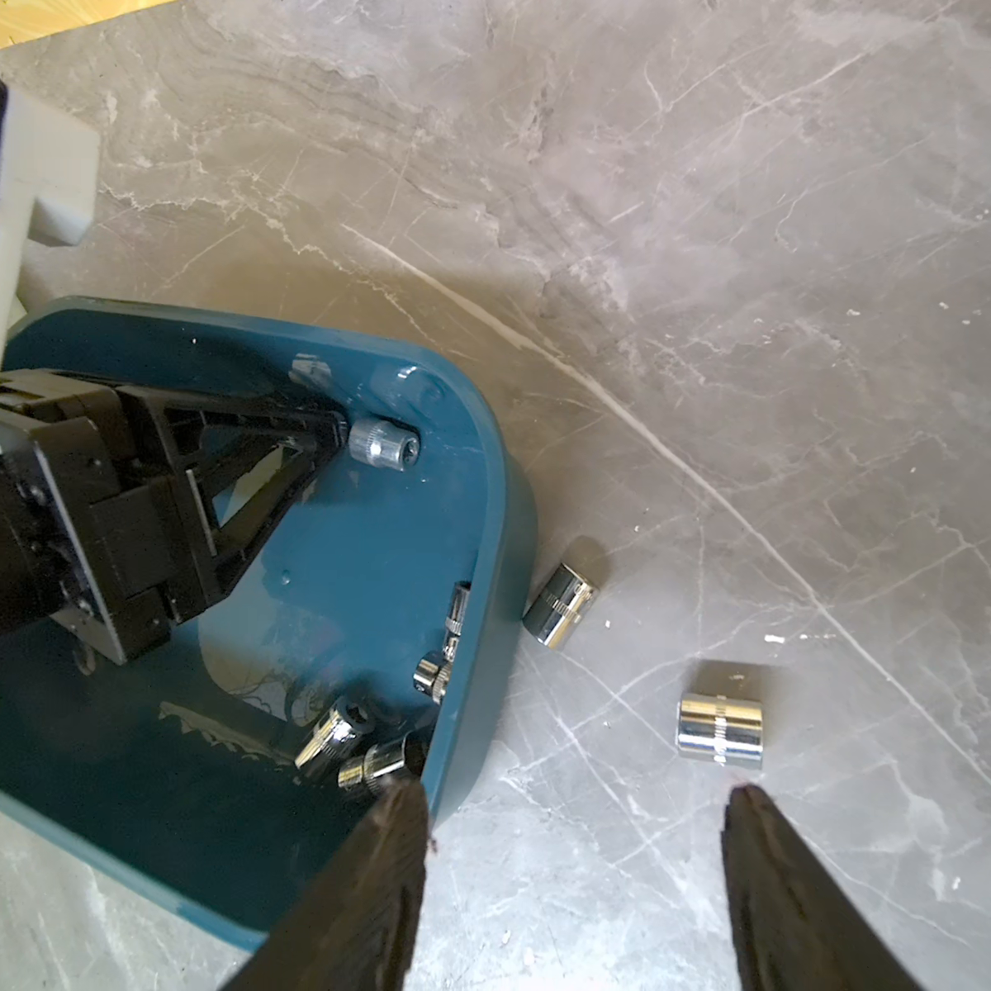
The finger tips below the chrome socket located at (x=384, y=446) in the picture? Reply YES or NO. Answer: YES
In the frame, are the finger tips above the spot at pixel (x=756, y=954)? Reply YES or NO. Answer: YES
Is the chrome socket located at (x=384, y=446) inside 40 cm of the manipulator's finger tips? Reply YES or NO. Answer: YES
